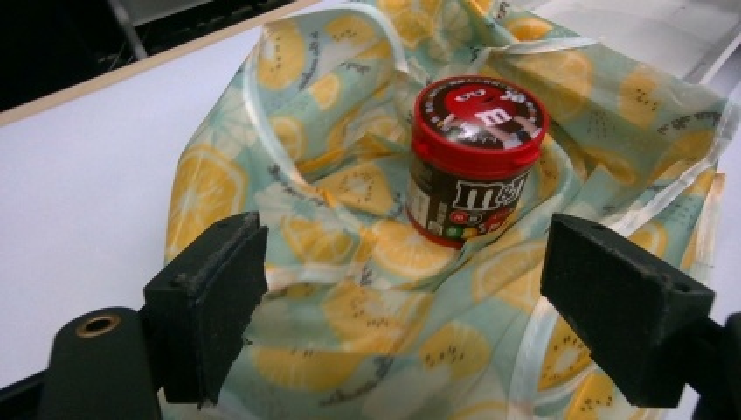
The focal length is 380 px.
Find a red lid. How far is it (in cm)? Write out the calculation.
Position in the image: (472, 167)
Edges: (415, 113), (540, 138)
Size in the image = √((540 - 415)² + (138 - 113)²) = 127 px
True size ≈ 5.9 cm
Depth = focal length × true size / size in the image = 380 × 5.9 / 127 = 17.7 cm
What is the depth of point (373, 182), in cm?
23.9
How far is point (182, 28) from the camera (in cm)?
176.8
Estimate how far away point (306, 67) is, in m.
0.227
